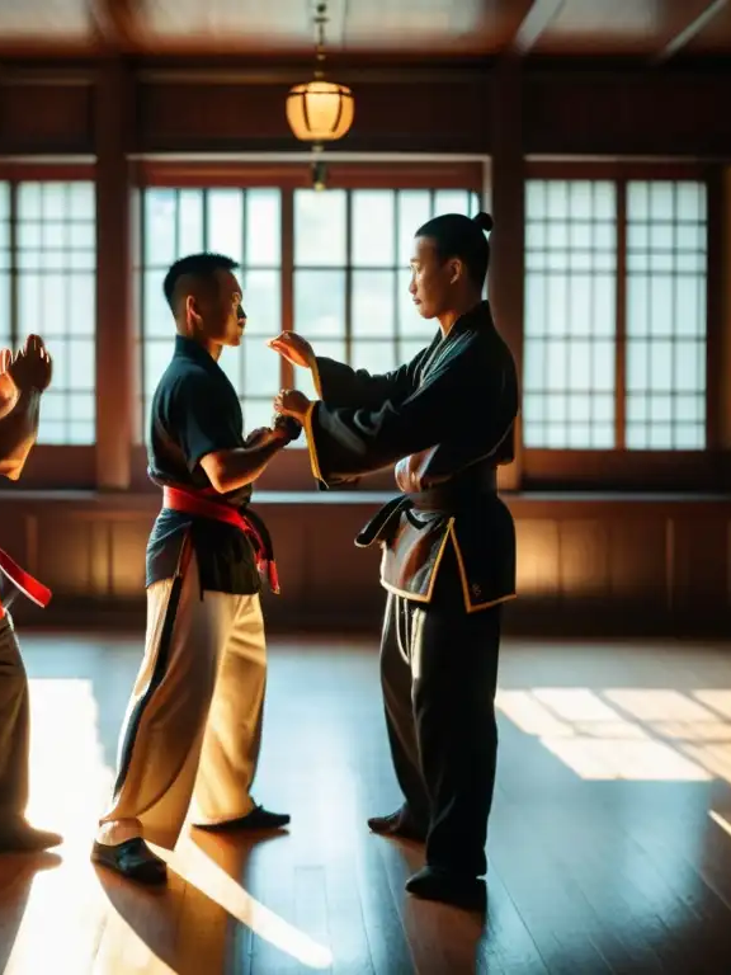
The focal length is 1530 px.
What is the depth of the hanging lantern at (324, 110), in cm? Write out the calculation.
Edge pixels: (285, 110), (354, 110)
Actual size ≈ 26.2 cm
Size in the image = 354 - 285 = 69 px
Distance = focal length * actual size / size in the image = 1530 * 26.2 / 69 = 581.0 cm
